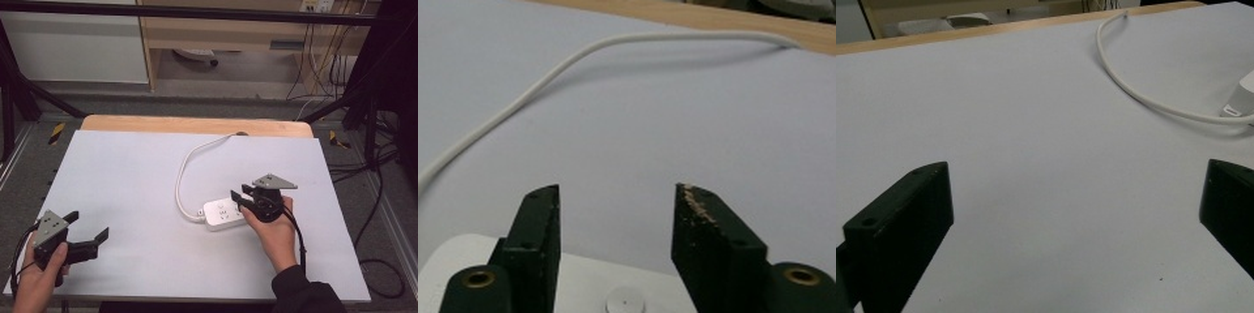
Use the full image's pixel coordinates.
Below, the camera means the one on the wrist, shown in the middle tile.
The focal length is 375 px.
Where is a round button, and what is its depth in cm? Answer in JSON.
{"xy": [625, 305], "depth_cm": 14.2}
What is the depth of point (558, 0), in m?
0.46
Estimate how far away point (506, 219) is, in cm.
21.4
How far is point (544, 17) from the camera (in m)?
0.40
